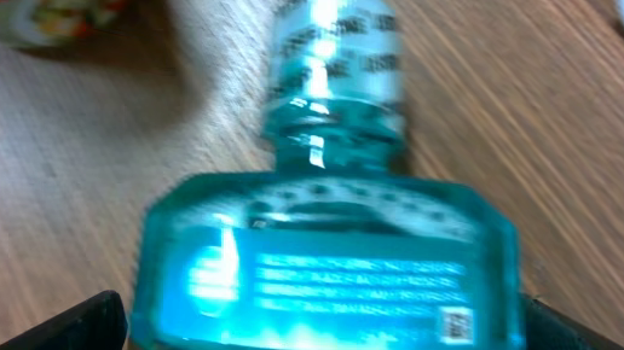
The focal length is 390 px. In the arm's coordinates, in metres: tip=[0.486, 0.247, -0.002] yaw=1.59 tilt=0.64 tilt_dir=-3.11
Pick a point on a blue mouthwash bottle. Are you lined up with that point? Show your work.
Blue mouthwash bottle: pixel (330, 270)
Going straight down, the gripper lands at: (313, 311)
Gap right in the image ≈ 0.003 m
Gap up in the image ≈ 0.011 m
Image right, in the arm's axes = (cos(yaw), sin(yaw)) = (cos(1.59), sin(1.59)) = (-0.019, 1.000)
Image up, in the arm's axes = (-sin(yaw), cos(yaw)) = (-1.000, -0.019)
Move = gap right × image right + gap up × image up = 0.003 × (-0.019, 1.000) + 0.011 × (-1.000, -0.019) = (-0.011, 0.003) m
Target = tip + move = (0.486, 0.247) + (-0.011, 0.003) = (0.475, 0.250) m
Distance to move = √((-0.011)² + 0.003²) = 0.011 m
Lined up (within 0.02 m)? 0.011 < 0.02, so yes
